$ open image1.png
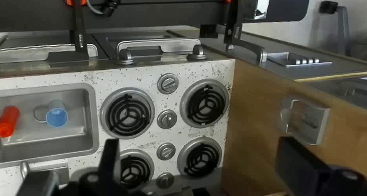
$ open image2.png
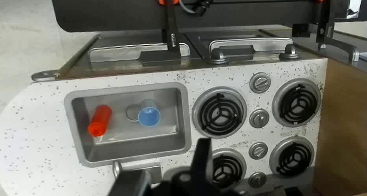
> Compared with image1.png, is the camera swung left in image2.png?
Yes.
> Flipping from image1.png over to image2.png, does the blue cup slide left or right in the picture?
Right.
